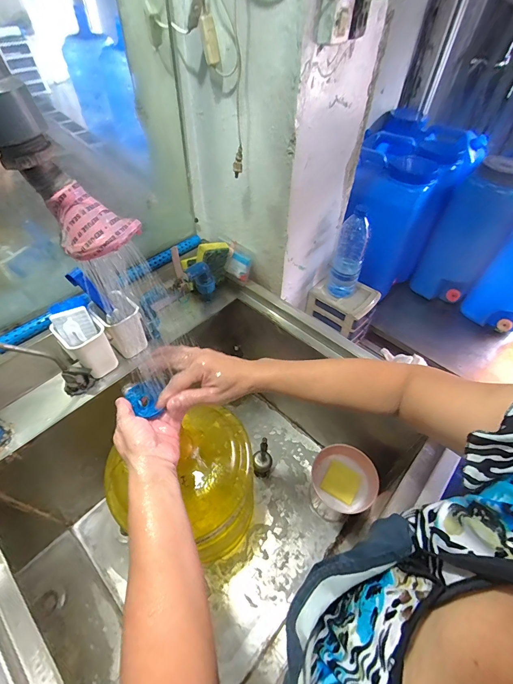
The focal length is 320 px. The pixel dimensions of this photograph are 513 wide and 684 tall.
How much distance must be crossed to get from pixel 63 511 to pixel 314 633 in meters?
0.80

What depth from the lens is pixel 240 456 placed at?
57.1 cm

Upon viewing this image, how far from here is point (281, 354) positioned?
0.87m

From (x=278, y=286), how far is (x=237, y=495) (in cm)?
47.6

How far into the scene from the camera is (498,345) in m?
1.07

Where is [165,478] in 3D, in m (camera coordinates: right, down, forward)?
(-0.101, 0.152, 0.354)

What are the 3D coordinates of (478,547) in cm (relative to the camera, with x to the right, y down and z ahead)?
(15.5, 14.3, 22.2)

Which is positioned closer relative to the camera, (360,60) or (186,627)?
(186,627)

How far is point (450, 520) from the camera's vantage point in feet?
0.86

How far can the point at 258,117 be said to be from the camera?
553mm

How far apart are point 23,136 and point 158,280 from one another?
0.43m

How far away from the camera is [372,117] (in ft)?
3.99

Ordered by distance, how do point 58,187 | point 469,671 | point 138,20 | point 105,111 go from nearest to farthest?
point 469,671 → point 58,187 → point 138,20 → point 105,111

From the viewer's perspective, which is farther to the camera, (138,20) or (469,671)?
(138,20)

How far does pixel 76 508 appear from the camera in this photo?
0.84 m

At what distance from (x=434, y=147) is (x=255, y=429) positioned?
3.399ft

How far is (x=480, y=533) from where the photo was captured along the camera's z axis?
0.23 m

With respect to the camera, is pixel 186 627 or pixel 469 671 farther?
pixel 186 627

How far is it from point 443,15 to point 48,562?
1836 millimetres

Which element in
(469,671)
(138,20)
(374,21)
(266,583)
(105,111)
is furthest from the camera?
(105,111)

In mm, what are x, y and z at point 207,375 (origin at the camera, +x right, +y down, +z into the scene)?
(-62, 42, 407)

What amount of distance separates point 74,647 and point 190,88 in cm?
119.2

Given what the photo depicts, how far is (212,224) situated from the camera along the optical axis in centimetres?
81.3
